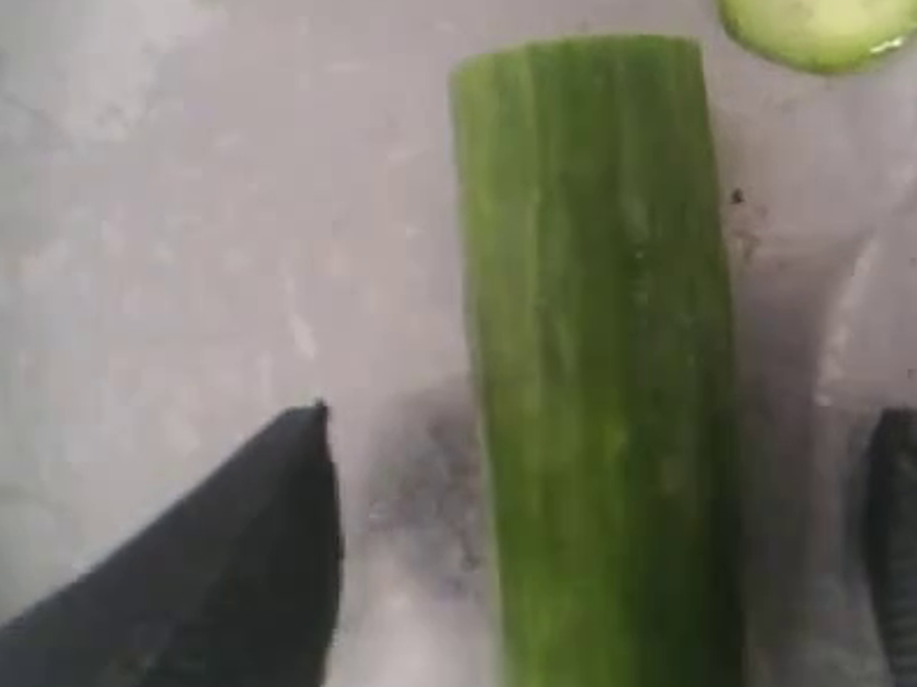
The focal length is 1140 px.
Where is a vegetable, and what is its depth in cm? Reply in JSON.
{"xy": [600, 295], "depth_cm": 10.9}
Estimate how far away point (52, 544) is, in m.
0.14
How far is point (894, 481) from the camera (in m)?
0.12
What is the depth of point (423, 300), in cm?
13.6
